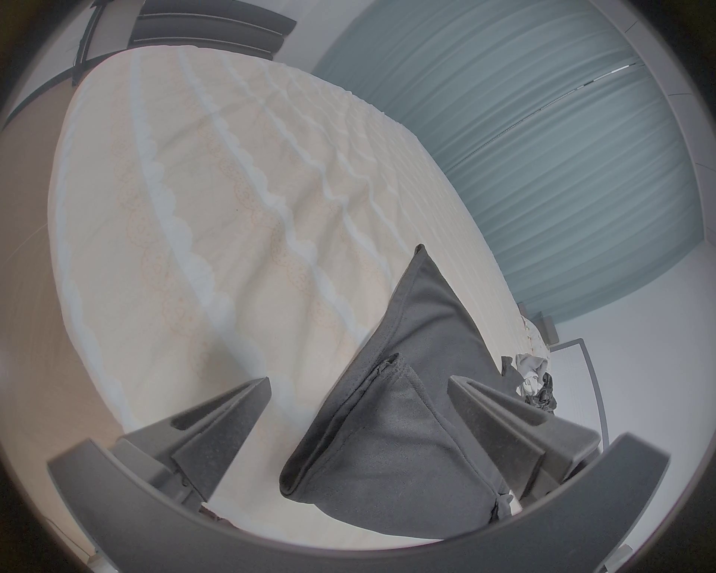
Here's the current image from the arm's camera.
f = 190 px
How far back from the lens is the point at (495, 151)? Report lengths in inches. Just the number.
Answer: 40.2
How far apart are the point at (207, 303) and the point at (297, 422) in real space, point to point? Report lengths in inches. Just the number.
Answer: 3.4
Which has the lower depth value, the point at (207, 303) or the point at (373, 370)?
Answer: point at (207, 303)
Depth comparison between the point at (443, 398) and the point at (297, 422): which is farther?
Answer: point at (443, 398)
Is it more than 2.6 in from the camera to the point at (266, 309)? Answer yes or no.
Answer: yes
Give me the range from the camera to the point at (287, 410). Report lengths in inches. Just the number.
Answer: 3.8
